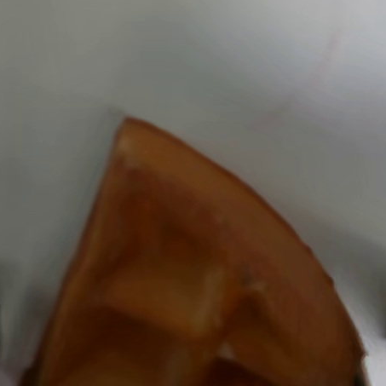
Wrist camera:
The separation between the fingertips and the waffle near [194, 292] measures 2.3 cm.
